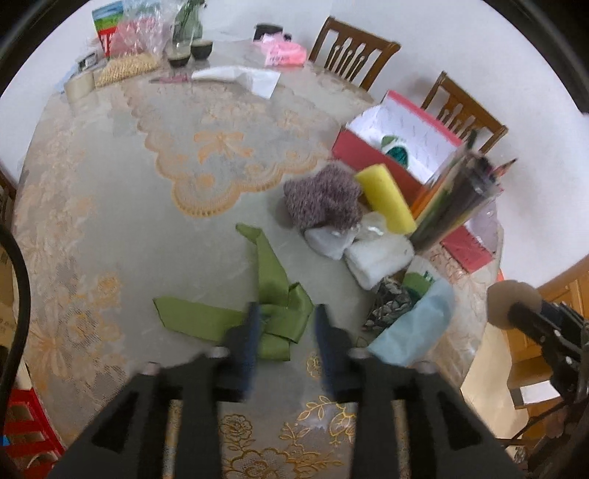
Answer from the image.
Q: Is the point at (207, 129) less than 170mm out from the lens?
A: No.
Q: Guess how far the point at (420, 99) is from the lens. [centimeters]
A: Approx. 82.5cm.
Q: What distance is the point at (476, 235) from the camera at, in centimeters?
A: Approx. 28.5cm.
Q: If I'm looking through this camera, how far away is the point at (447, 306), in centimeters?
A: Approx. 15.0cm.
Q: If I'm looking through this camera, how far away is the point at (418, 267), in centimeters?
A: Approx. 19.8cm.
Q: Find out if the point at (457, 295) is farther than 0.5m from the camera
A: No.
